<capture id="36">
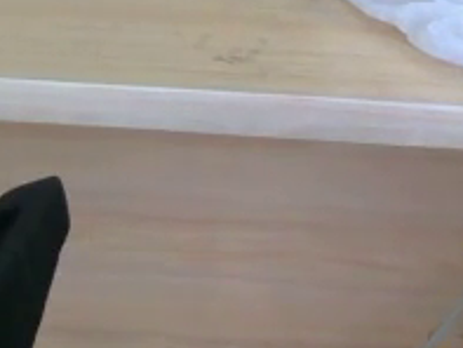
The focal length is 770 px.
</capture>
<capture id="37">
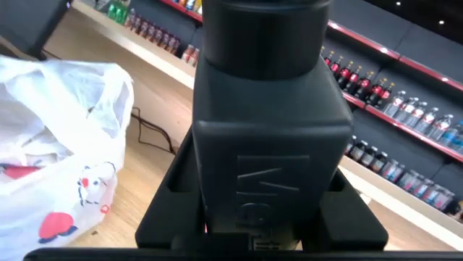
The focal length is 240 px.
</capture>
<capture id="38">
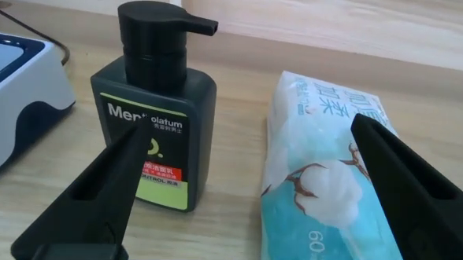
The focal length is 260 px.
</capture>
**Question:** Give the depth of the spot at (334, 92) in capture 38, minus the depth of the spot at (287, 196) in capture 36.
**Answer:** -64.6cm

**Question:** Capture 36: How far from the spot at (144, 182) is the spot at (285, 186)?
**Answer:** 15.9cm

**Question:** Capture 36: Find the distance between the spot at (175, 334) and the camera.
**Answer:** 99.7cm

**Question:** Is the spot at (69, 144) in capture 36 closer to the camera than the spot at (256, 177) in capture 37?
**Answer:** No

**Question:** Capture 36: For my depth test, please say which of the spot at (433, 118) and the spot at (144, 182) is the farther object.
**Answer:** The spot at (144, 182)

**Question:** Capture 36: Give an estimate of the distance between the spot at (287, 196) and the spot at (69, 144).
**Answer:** 24.8cm

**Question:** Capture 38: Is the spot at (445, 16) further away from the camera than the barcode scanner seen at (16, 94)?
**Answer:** Yes

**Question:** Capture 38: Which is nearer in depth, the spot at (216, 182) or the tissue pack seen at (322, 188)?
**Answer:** The tissue pack seen at (322, 188)

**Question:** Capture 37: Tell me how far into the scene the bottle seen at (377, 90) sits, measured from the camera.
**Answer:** 164.3cm

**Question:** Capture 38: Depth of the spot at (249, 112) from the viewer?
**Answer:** 30.1cm

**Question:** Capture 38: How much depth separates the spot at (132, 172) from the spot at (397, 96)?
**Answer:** 28.0cm

